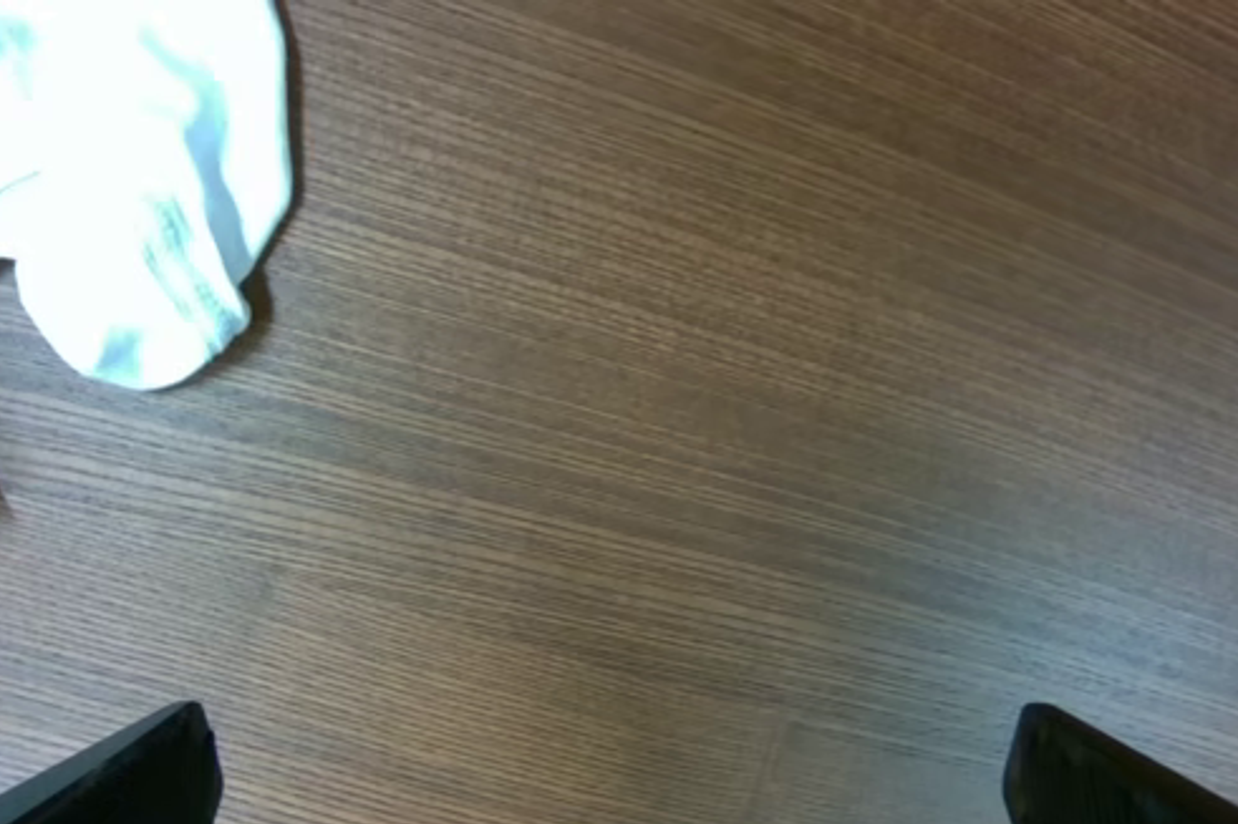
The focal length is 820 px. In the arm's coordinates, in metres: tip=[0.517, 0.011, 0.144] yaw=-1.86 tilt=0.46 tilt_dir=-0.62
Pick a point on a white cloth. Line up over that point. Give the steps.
White cloth: at (104, 177)
Going straight down, the gripper lands at: (534, 551)
Error right in the picture ≈ -0.114 m
Error up in the picture ≈ 0.101 m
Picture right, in the arm's axes = (cos(yaw), sin(yaw)) = (cos(-1.86), sin(-1.86)) = (-0.285, -0.958)
Picture up, in the arm's axes = (-sin(yaw), cos(yaw)) = (0.958, -0.285)
Move = error right · picture right + error up · picture up = -0.114 · (-0.285, -0.958) + 0.101 · (0.958, -0.285) = (0.129, 0.080) m
Goal = tip + move = (0.517, 0.011) + (0.129, 0.080) = (0.646, 0.091) m
Length of the move = √(0.129² + 0.080²) = 0.152 m
Lined up to begin with (within 0.02 m)? 0.152 ≥ 0.02, so no
